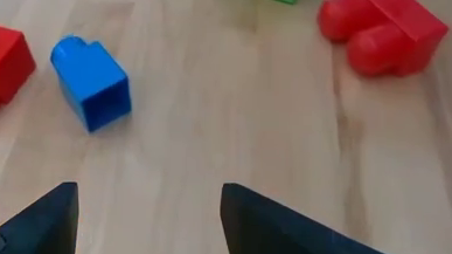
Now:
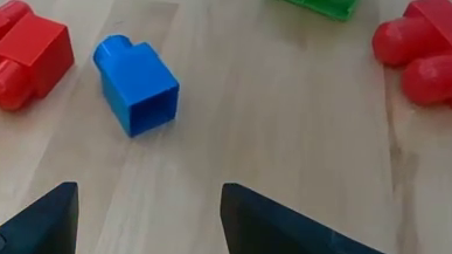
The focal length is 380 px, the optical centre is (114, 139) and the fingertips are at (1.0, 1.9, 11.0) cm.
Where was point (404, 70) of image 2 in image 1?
[347, 44]
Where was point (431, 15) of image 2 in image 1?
out of view
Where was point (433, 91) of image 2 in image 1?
[374, 62]
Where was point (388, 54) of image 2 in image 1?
[331, 30]
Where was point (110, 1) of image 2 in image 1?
[69, 6]
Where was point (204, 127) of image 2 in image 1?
[160, 116]
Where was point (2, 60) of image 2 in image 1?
out of view
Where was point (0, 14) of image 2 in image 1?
out of view
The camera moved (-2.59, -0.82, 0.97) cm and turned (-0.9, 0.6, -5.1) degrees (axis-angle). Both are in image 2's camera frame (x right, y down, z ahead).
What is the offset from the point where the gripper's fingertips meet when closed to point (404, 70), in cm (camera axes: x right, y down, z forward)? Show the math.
In image 1: (347, 44)
Lens distortion: small
Without the rotation = (347, 44) rotated by (0.9, -0.6, 5.1) degrees = (350, 59)
Disparity in x = 350 − 404 = -54 px
Pixels from centre = 350 − 114 = 236 px
Depth = (focal length × move right − pixels from centre × move ahead) ÷ disparity = (380 × (-2.59) − 236 × 0.97) ÷ (-54) = (-984.2 − 228.92) ÷ (-54) = -1213.12 ÷ (-54) = 22.5 cm
Right of the camera ≈ 17.5 cm
Down from the camera ≈ -4.1 cm
Offset = (right, down, depth) − fingertips = (17.5, -4.1, 22.5) − (1.0, 1.9, 11.0) = (16.5, -6.0, 11.5) cm
Is that point where the fingertips would close? no
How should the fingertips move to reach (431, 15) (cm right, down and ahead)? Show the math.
In image 1: out of view, so can't triangulate
Depth by eye ≈ 21.9 cm
Right of the camera ≈ 18.6 cm
Down from the camera ≈ -7.2 cm
Offset = (right, down, depth) − fingertips = (18.6, -7.2, 21.9) − (1.0, 1.9, 11.0) = (17.6, -9.1, 10.9) cm
Is that point where the fingertips would close? no
